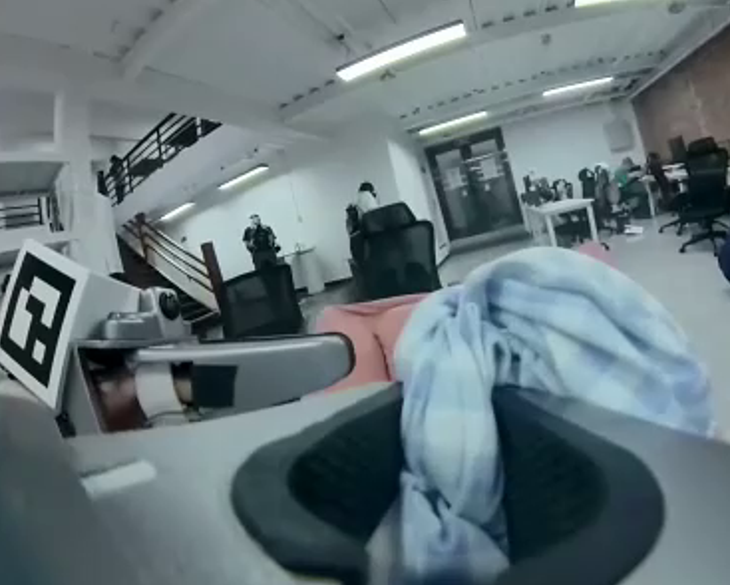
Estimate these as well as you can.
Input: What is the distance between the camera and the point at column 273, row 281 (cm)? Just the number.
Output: 200.6
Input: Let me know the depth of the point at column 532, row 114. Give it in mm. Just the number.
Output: 3732
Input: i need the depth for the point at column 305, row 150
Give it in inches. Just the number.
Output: 188.4
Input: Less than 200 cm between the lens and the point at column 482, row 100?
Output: No
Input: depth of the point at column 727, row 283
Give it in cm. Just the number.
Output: 127.1
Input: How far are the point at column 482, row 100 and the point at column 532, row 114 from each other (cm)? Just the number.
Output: 86.4
